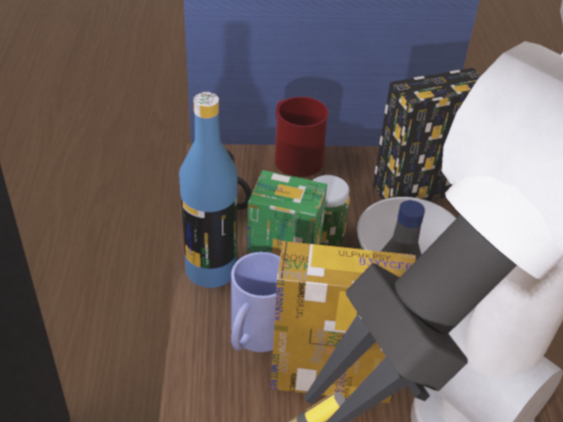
> please estimate depth for the bottle at (209, 200)
[cm] A rough figure will do. Digits only.
97
> For this image, determine the depth of the mug at (251, 307). [cm] A rough figure will do. Digits only.
94
> Kindly provide the distance between point (292, 111) and the box at (419, 134). [cm] A rough figure will do. Digits only.
24
